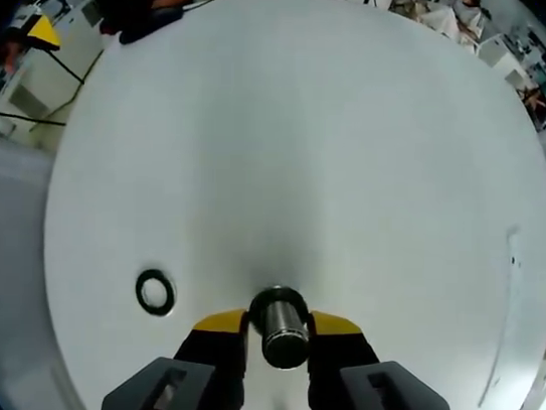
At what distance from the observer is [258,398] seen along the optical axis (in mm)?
108

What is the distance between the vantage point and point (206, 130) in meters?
0.155

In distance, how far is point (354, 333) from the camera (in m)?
0.073

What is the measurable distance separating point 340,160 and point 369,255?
0.233 feet

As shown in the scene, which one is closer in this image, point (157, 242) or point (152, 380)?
point (152, 380)

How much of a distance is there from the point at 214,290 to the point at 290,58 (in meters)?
0.215

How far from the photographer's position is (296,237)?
137 millimetres

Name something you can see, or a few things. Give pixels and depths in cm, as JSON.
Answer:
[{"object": "large bolt", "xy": [284, 327], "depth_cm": 7.0}, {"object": "washer", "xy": [153, 292], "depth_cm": 12.6}]

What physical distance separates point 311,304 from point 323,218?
58 millimetres

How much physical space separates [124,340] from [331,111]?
0.836 feet

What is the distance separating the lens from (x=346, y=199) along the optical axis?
0.143m

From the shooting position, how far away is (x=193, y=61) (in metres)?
0.177

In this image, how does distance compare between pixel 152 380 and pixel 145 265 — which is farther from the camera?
pixel 145 265

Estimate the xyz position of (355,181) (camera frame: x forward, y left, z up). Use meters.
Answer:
(0.147, -0.060, 0.017)

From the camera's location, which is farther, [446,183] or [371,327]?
[446,183]

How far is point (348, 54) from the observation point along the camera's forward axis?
0.183 meters

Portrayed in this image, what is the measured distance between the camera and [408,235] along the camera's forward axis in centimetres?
13.8

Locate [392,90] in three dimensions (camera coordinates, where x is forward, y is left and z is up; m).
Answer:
(0.172, -0.123, 0.121)
